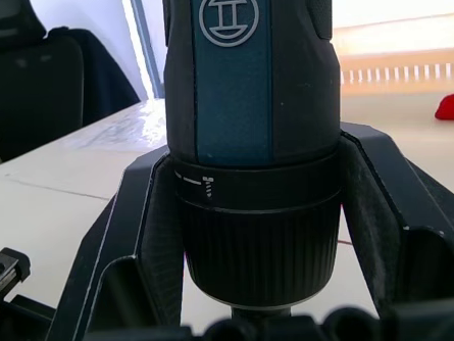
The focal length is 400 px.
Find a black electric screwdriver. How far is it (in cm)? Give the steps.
Position in the image: (252, 69)
Edges: (167, 102), (339, 95)
Apparent size = √((339 − 167)² + (102 − 95)²) = 172 px
Real size ≈ 3.5 cm
Depth = focal length × real size ÷ apparent size = 400 × 3.5 ÷ 172 = 8.1 cm
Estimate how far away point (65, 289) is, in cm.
6.1
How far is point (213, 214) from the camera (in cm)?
8.1
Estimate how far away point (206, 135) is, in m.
0.078
